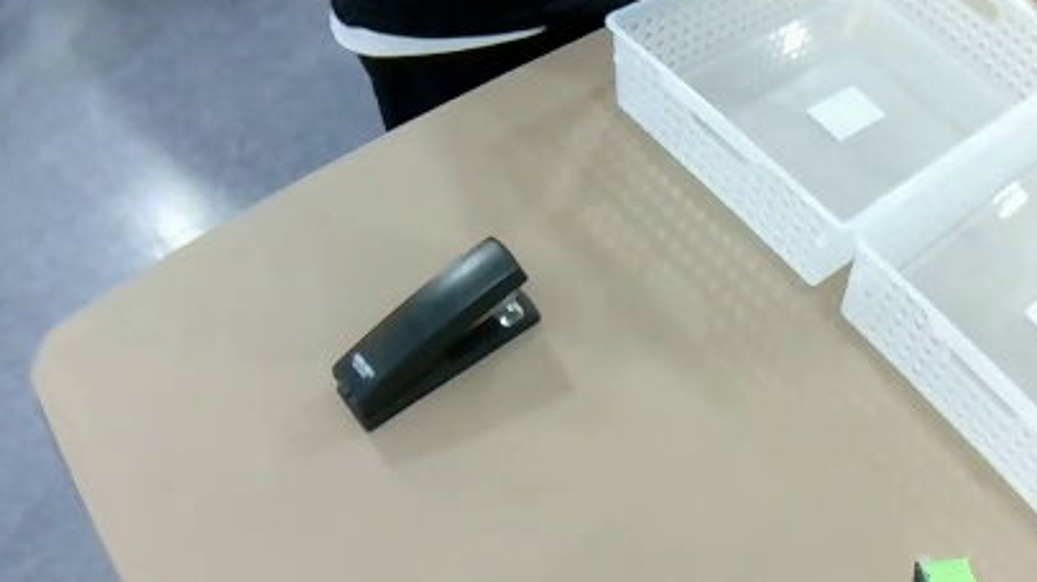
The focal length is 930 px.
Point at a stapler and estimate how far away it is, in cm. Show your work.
Location: (435, 335)
Edge pixels: (339, 395), (524, 272)
Apparent span = sqrt((524 - 339)**2 + (395 - 272)**2) = 222 px
Actual span ~ 11.6 cm
Distance = focal length * actual span / apparent span = 930 * 11.6 / 222 = 48.6 cm
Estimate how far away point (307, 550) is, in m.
0.458
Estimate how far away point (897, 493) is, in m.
0.489
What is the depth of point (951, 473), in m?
0.496
